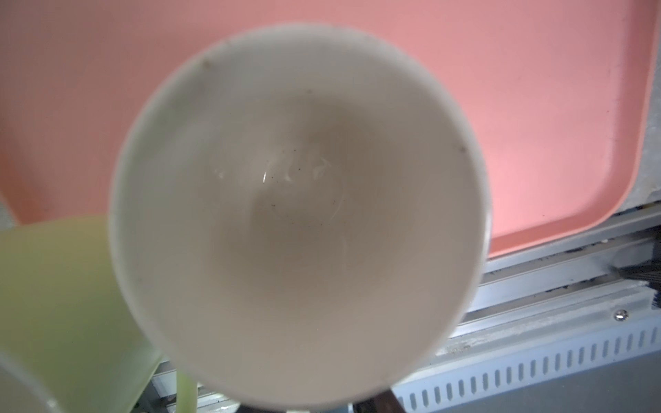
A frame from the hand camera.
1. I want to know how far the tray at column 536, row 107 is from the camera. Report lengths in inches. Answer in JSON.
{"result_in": 5.9}
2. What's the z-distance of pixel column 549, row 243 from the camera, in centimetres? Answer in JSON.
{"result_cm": 17.9}
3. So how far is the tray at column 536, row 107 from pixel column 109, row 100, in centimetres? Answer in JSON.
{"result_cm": 26.0}
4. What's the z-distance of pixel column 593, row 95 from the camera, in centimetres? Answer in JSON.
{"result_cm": 15.1}
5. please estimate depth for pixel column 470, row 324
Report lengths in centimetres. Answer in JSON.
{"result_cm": 19.4}
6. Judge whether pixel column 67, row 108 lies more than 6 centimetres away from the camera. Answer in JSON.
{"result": true}
